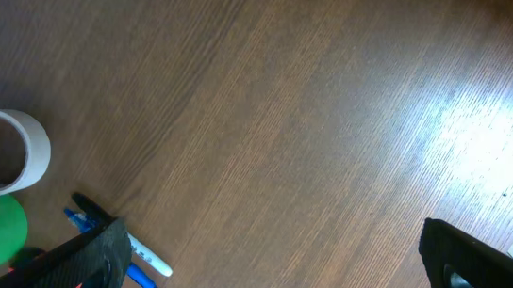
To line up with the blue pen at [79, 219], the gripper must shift left.
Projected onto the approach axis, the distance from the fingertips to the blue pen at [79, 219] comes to 0.183 m.
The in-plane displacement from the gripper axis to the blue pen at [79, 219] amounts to 0.217 m left and 0.165 m down.
